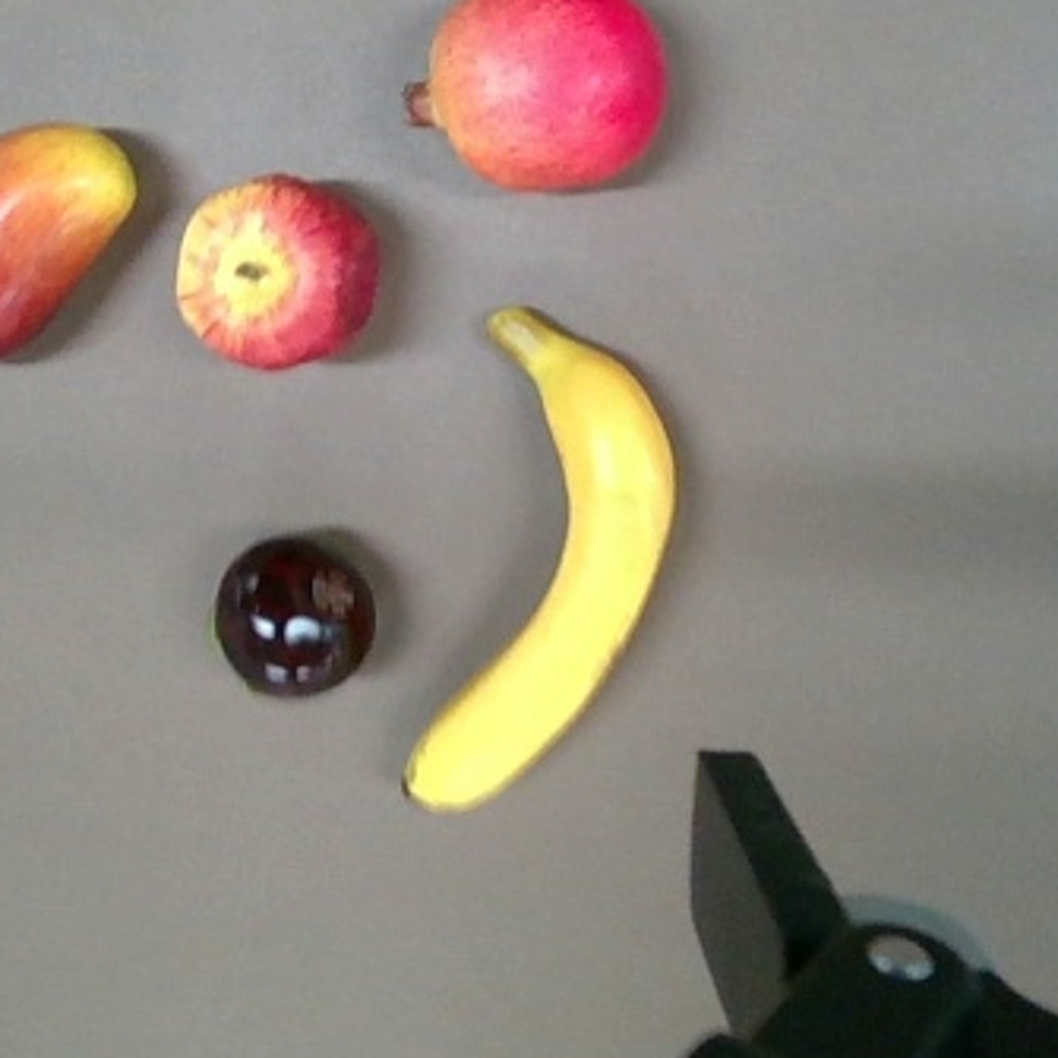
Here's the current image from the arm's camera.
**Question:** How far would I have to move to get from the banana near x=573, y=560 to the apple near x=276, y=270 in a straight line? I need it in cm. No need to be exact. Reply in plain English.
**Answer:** The real-world distance between the banana near x=573, y=560 and the apple near x=276, y=270 is approximately 14 centimetres.

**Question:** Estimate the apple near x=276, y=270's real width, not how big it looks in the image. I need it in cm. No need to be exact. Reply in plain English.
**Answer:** For the apple near x=276, y=270, the width is 7 centimetres.

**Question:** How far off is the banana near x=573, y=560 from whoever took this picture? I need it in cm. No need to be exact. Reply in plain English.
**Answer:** The banana near x=573, y=560 sits 43 centimetres from the camera.

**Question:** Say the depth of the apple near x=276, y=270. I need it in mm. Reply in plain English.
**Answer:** Seen from the camera, the apple near x=276, y=270 lies at a depth of 410 millimetres.

